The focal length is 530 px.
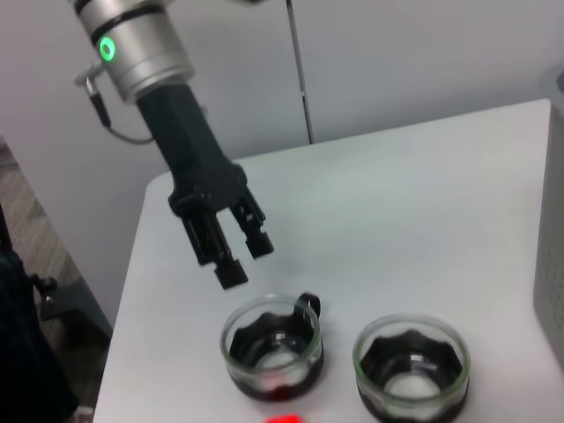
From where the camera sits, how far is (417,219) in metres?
0.54

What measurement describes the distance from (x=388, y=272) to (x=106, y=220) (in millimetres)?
464

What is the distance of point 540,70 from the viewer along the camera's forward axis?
701mm

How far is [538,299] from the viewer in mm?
404

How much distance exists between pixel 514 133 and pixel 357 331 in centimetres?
34.4

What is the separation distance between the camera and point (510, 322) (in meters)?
0.42

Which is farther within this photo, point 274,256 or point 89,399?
point 89,399

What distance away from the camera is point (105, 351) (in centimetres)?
149.4

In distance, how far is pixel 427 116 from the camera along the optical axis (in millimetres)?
728

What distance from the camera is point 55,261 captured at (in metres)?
1.91

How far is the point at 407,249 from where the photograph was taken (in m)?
0.51

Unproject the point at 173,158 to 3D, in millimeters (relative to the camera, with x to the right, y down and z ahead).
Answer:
(-79, -38, 367)

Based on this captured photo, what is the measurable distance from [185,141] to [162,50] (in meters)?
0.06

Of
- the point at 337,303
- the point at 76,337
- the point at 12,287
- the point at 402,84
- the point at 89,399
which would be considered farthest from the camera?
the point at 76,337

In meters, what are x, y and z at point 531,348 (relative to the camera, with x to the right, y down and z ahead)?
(0.180, 0.099, 0.398)

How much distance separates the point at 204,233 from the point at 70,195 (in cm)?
45.7

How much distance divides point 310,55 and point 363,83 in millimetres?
80

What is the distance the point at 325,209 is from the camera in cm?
58.3

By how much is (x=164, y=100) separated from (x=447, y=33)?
43.8 centimetres

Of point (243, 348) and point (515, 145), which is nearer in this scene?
point (243, 348)

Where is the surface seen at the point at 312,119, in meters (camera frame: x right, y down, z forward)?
(0.033, -0.127, 0.716)

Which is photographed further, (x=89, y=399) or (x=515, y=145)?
(x=89, y=399)

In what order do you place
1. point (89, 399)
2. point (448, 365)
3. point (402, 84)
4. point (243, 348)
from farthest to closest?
point (89, 399) → point (402, 84) → point (243, 348) → point (448, 365)
